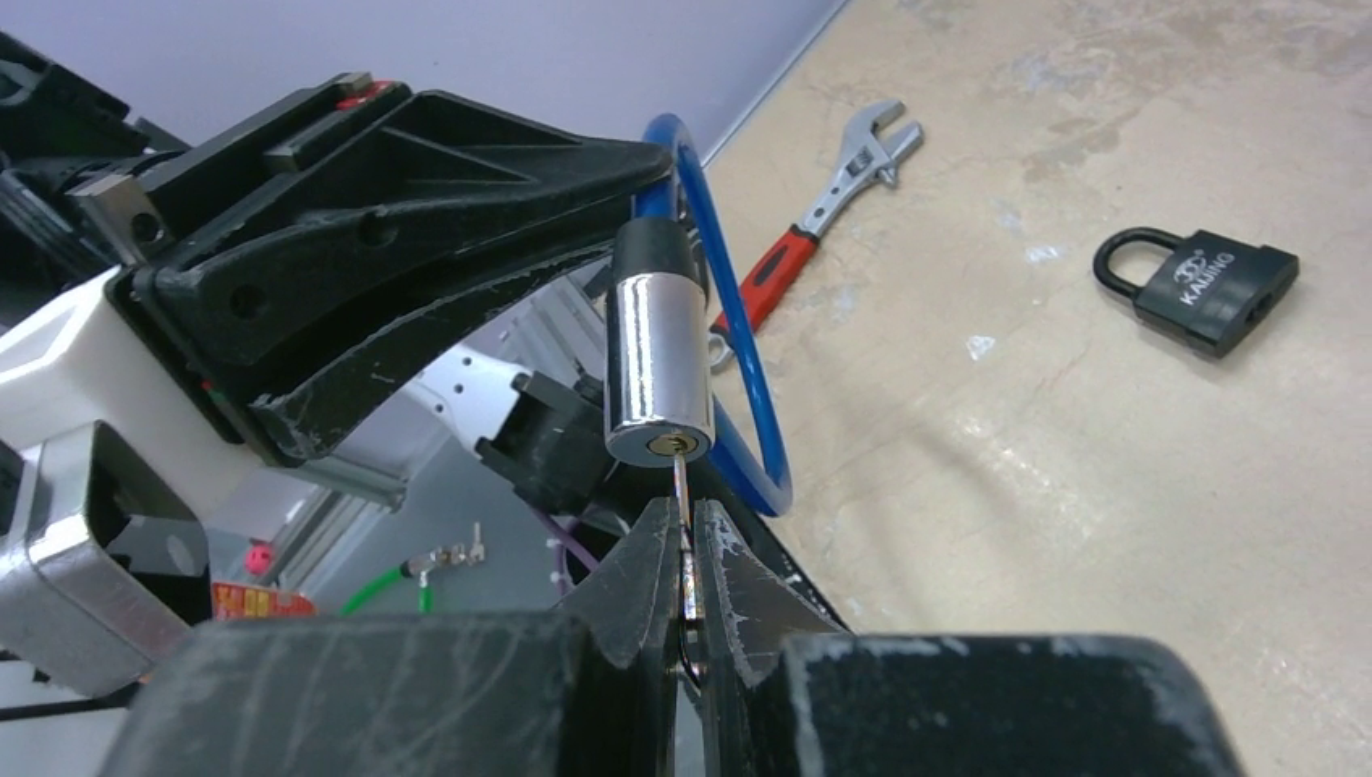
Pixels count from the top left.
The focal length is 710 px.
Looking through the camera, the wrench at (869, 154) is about 537 mm away.
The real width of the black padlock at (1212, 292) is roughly 59 mm.
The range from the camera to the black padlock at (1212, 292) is 351 mm.
